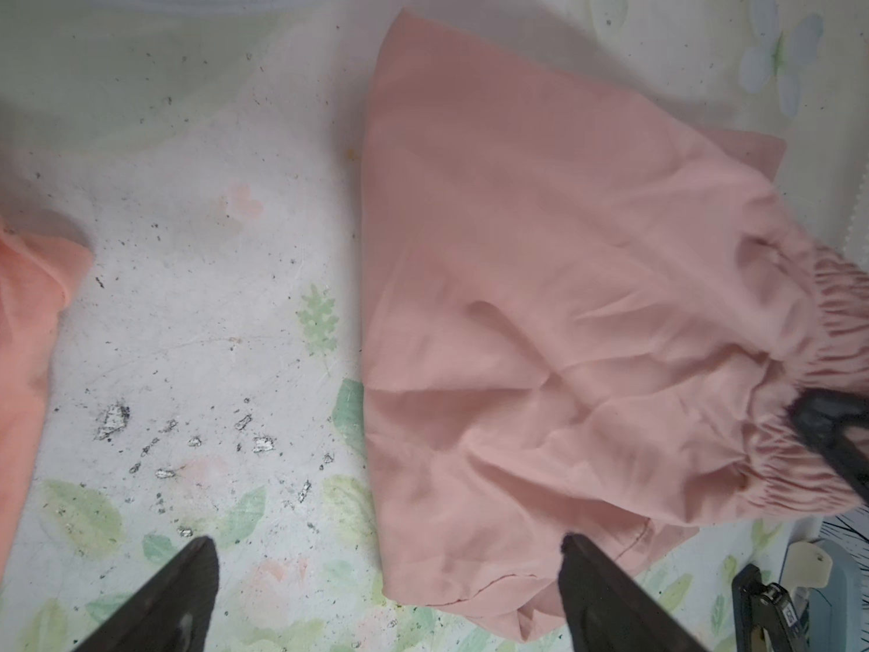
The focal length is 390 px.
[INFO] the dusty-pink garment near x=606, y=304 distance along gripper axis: 105 mm
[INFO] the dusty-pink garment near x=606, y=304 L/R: Right
